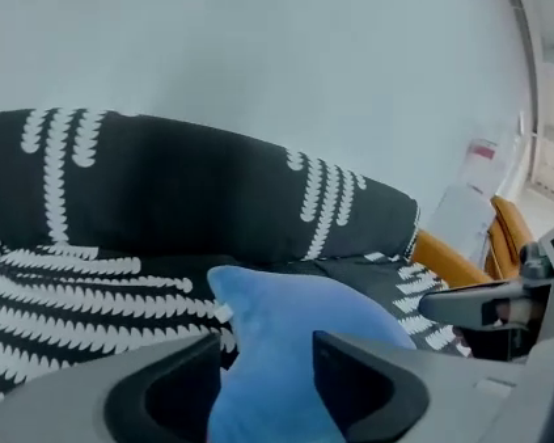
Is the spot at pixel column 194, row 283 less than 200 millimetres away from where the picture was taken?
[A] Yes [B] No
B
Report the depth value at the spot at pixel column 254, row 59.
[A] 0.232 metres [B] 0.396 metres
B
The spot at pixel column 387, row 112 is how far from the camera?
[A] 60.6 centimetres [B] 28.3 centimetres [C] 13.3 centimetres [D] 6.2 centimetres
A
